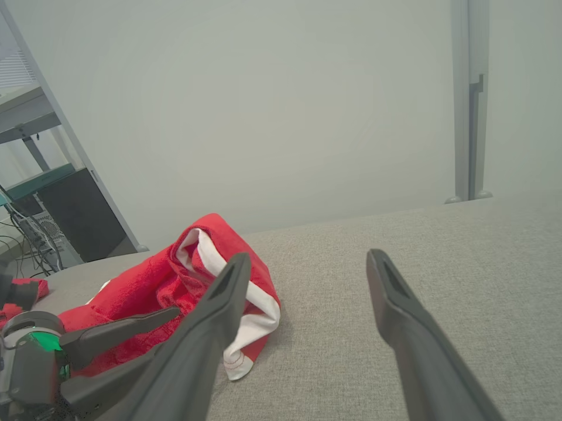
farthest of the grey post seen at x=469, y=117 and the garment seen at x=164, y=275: the grey post
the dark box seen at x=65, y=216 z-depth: 145 centimeters
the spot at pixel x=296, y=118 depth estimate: 68 centimeters
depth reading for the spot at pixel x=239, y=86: 68 centimeters
